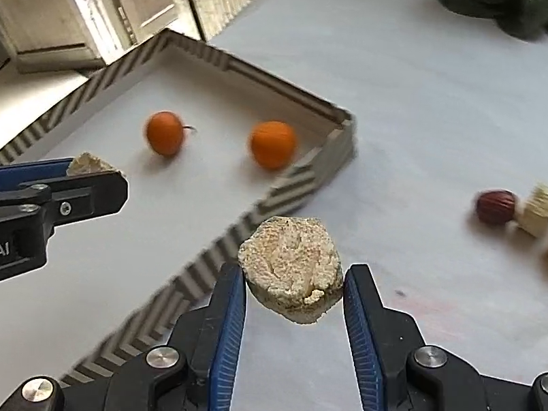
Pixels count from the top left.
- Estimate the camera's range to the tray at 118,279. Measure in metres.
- ~0.249 m
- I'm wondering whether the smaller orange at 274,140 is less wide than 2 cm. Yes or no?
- no
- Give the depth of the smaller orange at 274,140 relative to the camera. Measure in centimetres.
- ~27.1 cm
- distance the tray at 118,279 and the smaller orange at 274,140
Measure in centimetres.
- ~13.5 cm
